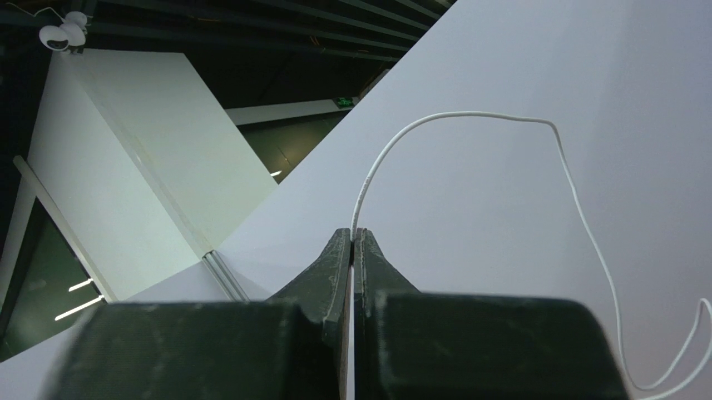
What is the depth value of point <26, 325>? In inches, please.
138.4
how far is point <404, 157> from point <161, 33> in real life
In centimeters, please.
202.7
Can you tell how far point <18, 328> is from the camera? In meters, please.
3.606
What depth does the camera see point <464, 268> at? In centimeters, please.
68.1
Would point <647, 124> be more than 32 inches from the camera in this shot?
nope
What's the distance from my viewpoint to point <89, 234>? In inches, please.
80.9
